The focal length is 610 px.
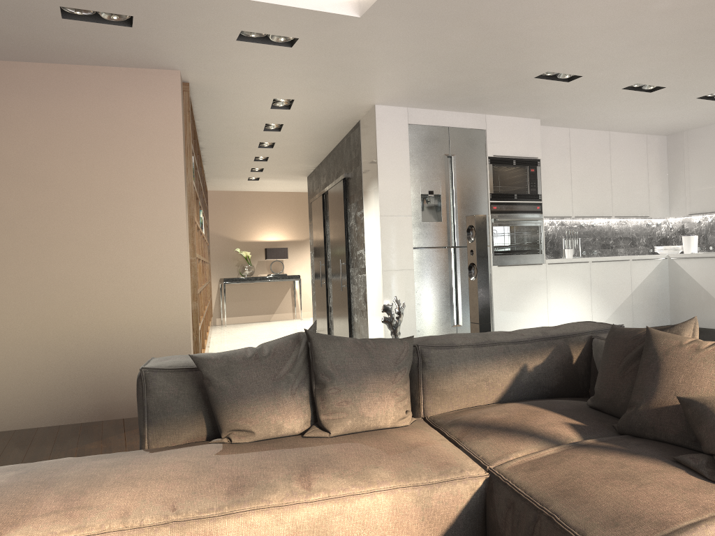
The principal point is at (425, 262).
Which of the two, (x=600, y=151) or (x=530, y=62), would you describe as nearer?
(x=530, y=62)

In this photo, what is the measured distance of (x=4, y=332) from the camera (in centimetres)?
414

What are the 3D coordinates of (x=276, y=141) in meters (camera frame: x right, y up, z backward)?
(-1.74, 1.41, -7.17)

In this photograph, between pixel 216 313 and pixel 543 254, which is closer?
pixel 543 254

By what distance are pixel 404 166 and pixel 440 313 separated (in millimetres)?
1449

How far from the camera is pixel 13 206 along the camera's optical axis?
4.17 meters

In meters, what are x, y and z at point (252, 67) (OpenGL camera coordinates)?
(-1.26, 1.42, -4.49)

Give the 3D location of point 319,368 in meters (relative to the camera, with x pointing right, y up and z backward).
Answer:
(-0.38, -0.39, -2.23)

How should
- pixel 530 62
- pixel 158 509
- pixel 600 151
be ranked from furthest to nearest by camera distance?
1. pixel 600 151
2. pixel 530 62
3. pixel 158 509

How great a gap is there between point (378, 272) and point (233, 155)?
3357 mm

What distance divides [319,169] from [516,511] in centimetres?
771

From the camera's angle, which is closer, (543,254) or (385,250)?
(385,250)

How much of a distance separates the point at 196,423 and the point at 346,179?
5.01 m

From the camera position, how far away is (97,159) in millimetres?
4327

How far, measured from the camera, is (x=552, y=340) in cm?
278

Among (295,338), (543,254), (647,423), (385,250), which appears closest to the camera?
(647,423)

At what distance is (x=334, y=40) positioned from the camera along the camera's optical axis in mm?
4014

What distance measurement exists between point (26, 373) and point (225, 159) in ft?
15.0

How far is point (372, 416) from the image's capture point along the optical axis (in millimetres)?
2226

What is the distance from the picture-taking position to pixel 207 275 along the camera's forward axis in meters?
9.17

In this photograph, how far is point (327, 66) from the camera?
4545 millimetres

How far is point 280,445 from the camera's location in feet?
6.77

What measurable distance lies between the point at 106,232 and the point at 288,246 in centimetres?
770
